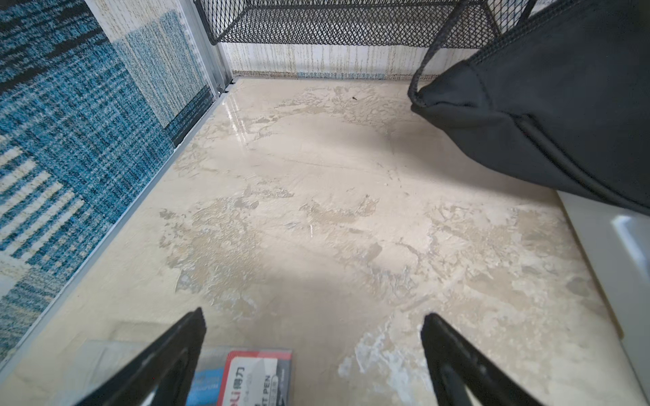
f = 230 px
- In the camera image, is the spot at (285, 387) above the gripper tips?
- No
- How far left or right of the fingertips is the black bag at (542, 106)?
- Right 10.8 centimeters
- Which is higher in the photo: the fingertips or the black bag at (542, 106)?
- The black bag at (542, 106)
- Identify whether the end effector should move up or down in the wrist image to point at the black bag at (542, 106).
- Up
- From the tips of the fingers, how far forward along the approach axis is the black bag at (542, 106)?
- 5.1 centimeters
